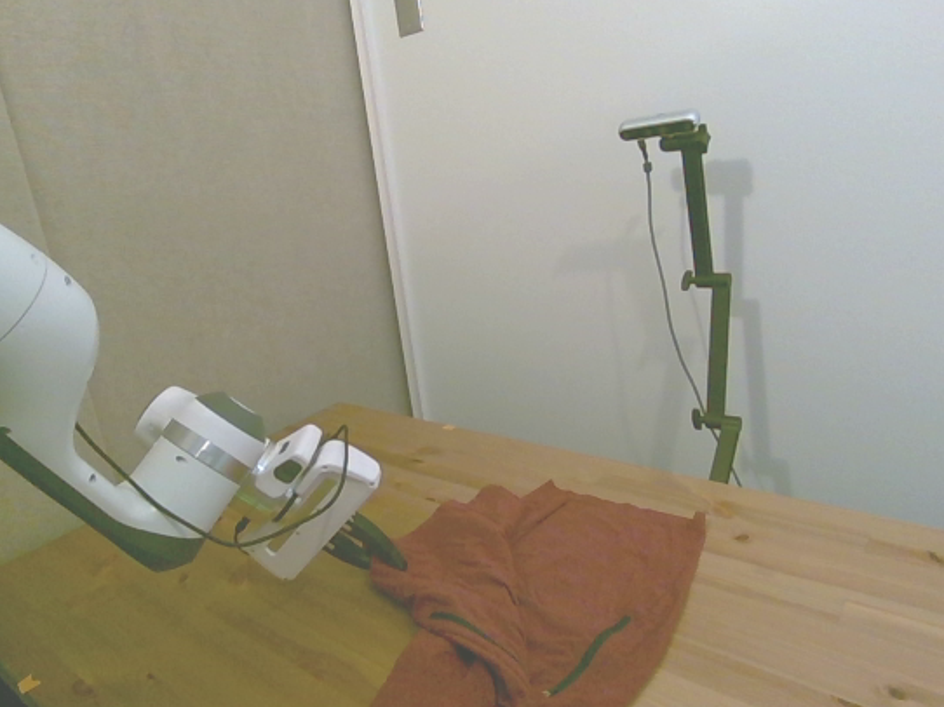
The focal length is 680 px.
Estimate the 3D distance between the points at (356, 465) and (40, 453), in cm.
32.1
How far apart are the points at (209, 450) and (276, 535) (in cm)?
20.2
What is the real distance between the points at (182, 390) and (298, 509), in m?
0.19
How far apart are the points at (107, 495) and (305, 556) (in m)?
0.29
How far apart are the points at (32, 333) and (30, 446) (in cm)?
10.1
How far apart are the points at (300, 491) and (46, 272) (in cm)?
37.4
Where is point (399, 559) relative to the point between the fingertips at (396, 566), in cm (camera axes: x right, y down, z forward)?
0.5, -1.3, -1.4
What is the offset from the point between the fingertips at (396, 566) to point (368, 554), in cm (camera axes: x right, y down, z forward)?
-3.4, -1.6, -0.4
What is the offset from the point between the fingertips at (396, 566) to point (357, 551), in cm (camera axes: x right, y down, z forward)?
-4.6, -2.3, -1.1
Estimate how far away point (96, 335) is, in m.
0.54
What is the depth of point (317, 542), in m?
0.81
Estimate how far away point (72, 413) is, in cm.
54.6
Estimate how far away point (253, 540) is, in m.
0.82
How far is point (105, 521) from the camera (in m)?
0.60
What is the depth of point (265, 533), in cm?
81.1
